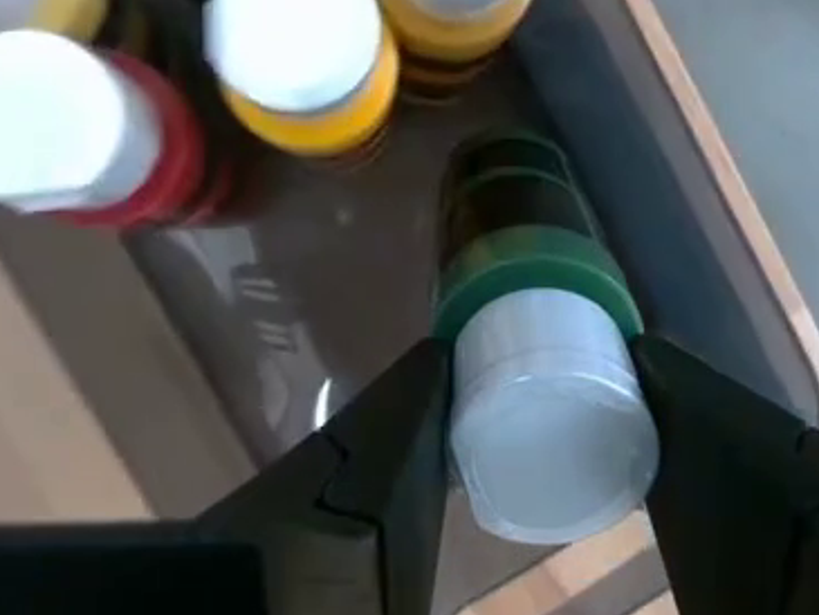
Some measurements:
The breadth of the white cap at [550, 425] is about 2.3 cm.
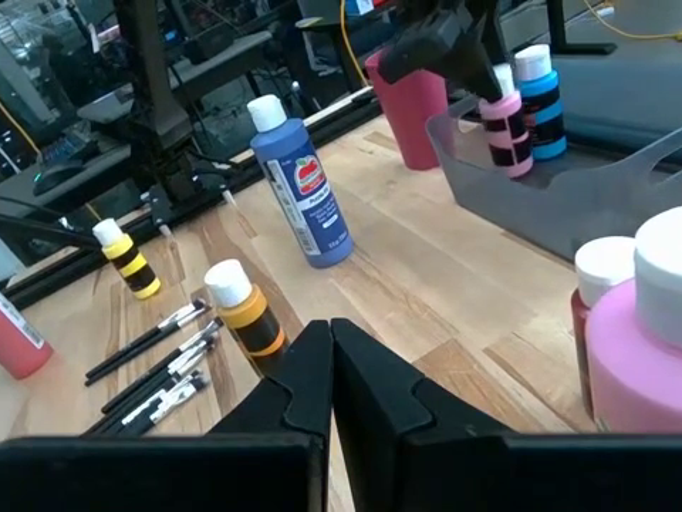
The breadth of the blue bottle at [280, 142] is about 4.7 cm.
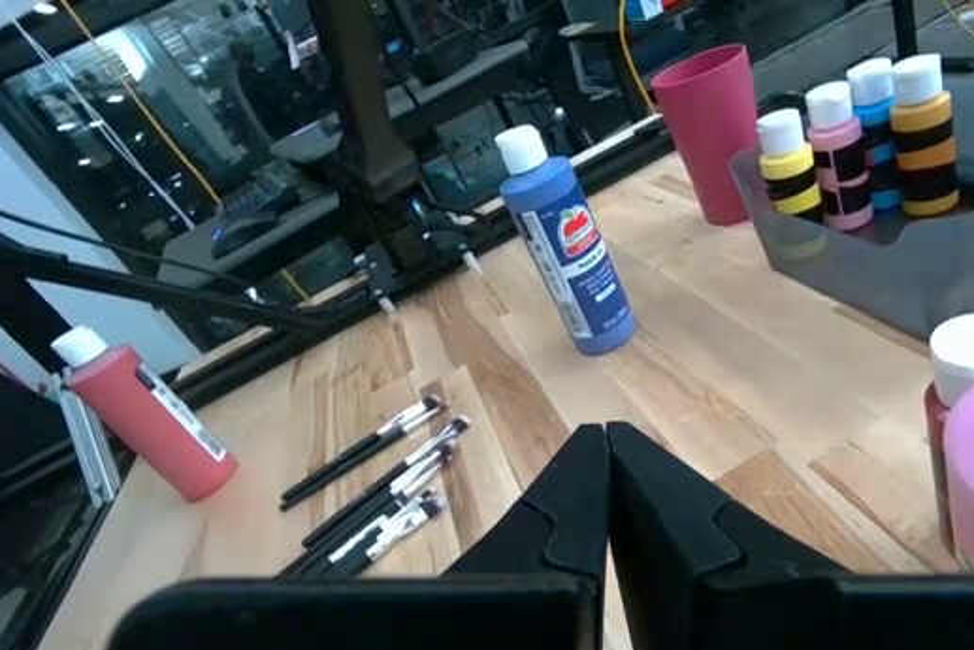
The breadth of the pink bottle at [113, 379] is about 5.2 cm.
